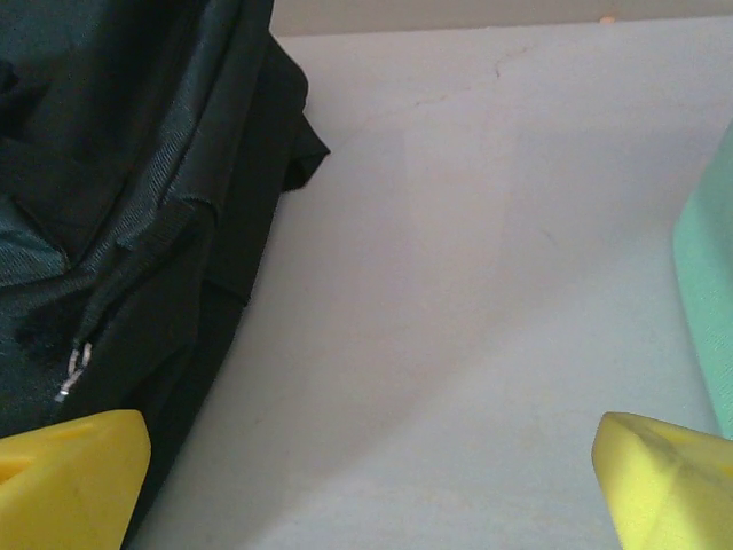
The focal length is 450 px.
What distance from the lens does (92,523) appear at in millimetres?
78

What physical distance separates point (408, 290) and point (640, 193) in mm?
132

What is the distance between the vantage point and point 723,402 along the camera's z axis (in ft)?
0.490

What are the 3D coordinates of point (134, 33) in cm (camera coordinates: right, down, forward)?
(-10.4, -10.9, 20.2)

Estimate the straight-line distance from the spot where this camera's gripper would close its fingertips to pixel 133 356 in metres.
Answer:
0.071

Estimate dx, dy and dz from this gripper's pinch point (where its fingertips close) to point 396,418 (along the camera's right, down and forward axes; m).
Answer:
(0.011, 0.020, 0.072)

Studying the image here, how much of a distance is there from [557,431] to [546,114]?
20.6cm

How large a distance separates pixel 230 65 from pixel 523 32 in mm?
276

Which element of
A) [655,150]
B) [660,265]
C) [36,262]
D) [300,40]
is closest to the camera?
[36,262]

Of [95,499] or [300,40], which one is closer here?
[95,499]

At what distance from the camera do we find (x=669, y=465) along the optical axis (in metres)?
0.072

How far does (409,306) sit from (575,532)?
100 millimetres

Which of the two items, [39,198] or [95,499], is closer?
[95,499]

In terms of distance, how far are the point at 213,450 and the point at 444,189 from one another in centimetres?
17.0

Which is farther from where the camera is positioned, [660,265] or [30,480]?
[660,265]

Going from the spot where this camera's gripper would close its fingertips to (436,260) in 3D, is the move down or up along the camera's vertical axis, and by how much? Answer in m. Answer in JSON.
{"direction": "up", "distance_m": 0.040}

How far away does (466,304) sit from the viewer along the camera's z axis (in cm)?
19.5

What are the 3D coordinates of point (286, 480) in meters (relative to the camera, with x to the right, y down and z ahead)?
(-0.026, 0.072, 0.156)

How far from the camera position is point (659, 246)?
0.203 m

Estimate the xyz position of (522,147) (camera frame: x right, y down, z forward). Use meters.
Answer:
(0.094, -0.074, 0.261)

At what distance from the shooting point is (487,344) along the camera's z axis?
0.181m

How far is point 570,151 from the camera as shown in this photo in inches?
10.00

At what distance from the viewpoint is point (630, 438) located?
82 mm

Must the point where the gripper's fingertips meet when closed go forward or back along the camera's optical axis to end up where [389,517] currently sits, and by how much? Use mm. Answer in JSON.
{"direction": "forward", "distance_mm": 51}

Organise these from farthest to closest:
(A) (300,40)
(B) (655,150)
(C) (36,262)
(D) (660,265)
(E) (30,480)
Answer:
1. (A) (300,40)
2. (B) (655,150)
3. (D) (660,265)
4. (C) (36,262)
5. (E) (30,480)

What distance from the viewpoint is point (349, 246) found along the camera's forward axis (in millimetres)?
225

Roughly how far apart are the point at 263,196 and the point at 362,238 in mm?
55
